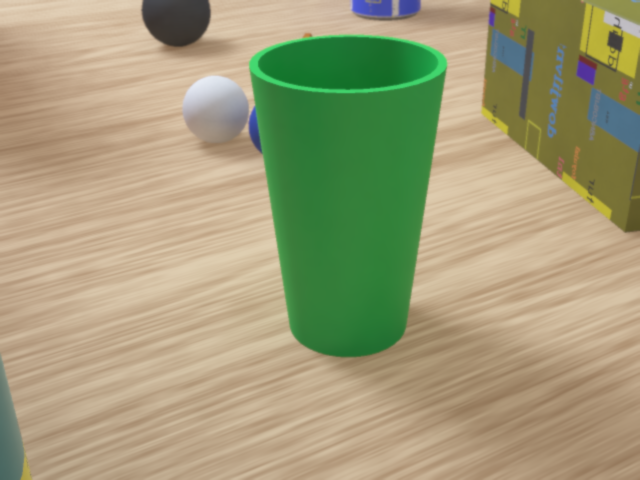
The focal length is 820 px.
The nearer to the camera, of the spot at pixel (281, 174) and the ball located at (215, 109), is the spot at pixel (281, 174).
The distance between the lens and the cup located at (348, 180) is 27cm.
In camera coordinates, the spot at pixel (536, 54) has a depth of 45cm.
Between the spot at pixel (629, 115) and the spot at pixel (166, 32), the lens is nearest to the spot at pixel (629, 115).
